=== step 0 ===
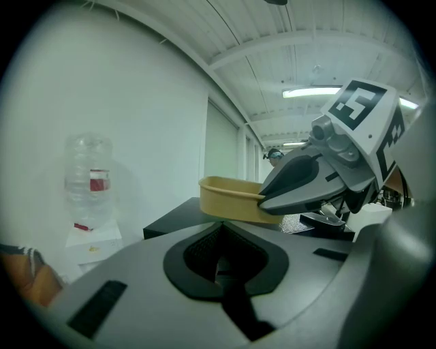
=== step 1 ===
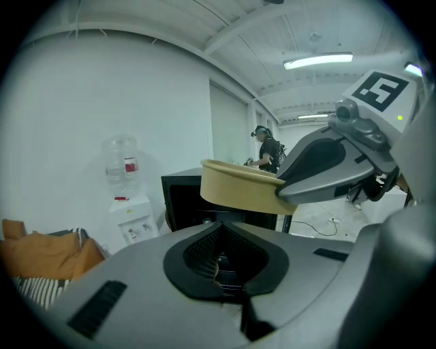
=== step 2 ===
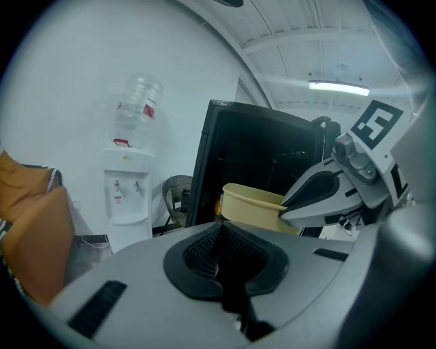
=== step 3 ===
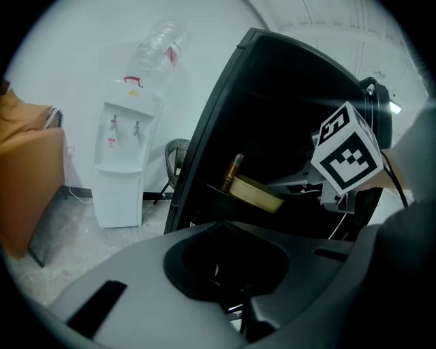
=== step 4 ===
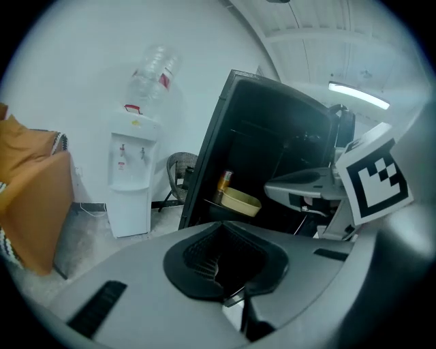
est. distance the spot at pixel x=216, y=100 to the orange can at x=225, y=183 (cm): 95.6
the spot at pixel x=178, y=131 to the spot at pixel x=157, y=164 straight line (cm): 35.2
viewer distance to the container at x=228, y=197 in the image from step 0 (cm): 13.6
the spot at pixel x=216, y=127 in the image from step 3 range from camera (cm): 18.6
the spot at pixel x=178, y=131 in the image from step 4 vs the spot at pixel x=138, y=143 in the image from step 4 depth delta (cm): 40.9
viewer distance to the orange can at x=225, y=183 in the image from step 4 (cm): 50.5
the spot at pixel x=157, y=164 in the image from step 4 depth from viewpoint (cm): 84.2
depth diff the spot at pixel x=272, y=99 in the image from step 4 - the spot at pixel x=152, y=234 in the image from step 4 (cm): -44.1
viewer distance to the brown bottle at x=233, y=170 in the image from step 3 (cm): 39.2
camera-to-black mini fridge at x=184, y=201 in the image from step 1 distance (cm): 42.7
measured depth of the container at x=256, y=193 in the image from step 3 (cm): 25.0
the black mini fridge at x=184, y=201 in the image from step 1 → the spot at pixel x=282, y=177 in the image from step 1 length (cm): 41.0
